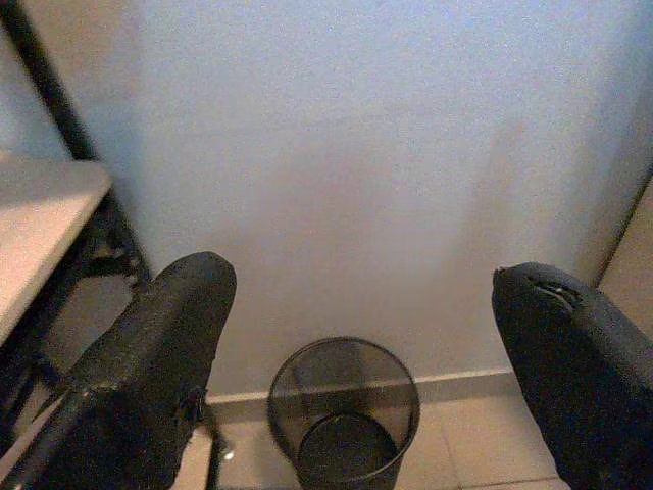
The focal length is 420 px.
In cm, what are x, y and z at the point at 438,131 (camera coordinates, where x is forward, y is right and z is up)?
(56.6, 14.2, 15.1)

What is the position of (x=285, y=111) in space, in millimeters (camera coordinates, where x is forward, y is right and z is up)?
(521, -60, 163)

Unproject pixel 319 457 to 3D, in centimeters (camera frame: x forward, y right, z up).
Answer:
(86.5, -2.8, -44.6)

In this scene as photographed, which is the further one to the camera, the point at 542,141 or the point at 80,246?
the point at 542,141

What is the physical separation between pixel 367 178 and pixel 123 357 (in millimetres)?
554

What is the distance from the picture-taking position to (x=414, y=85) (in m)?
0.520

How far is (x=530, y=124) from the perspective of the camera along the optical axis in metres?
0.579

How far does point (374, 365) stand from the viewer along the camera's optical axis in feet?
2.867

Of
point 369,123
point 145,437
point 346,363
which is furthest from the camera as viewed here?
point 346,363

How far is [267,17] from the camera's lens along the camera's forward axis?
17.82 inches

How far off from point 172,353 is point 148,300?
12mm

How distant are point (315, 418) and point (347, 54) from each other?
74.7 centimetres

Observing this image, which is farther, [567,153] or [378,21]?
[567,153]

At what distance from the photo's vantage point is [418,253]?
704 mm

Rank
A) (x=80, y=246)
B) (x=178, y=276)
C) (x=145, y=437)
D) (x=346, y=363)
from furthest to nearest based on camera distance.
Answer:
1. (x=346, y=363)
2. (x=80, y=246)
3. (x=178, y=276)
4. (x=145, y=437)

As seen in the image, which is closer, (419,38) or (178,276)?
(178,276)

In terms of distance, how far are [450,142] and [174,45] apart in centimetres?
36.6

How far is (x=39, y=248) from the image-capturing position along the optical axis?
1.219ft

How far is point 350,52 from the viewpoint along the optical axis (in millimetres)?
485

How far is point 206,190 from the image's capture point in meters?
0.580

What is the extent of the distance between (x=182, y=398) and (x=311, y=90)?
486mm

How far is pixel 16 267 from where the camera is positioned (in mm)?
353

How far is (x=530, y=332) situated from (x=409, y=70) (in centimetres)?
48.4
